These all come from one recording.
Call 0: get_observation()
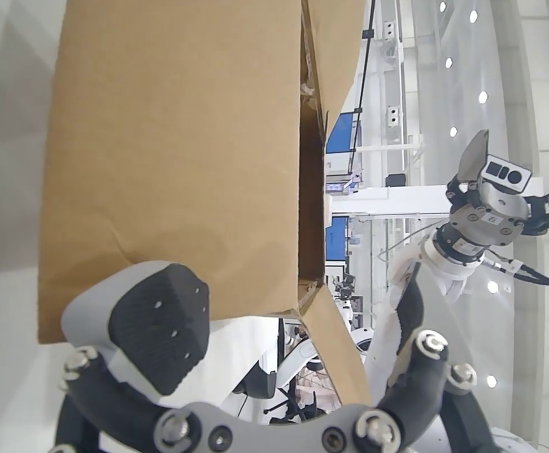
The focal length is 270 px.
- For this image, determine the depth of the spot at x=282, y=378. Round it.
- About 1.97 m from the camera.
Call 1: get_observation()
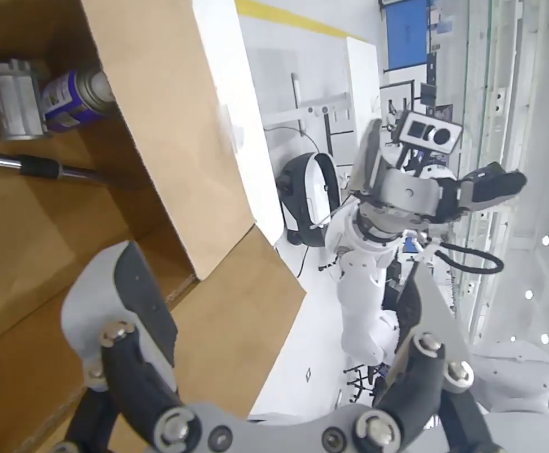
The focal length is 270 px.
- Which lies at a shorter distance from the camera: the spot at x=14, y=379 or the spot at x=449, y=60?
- I'd say the spot at x=14, y=379.
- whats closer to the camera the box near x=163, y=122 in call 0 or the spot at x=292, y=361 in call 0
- It looks like the box near x=163, y=122 in call 0 is nearer.
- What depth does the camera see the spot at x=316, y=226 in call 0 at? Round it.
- That's 0.36 m.
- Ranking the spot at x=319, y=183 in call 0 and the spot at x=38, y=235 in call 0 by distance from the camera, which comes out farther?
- I'd go with the spot at x=319, y=183 in call 0.
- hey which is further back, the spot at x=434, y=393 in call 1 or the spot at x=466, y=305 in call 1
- The spot at x=466, y=305 in call 1 is more distant.
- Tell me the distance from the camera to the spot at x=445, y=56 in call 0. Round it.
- Approximately 5.68 m.
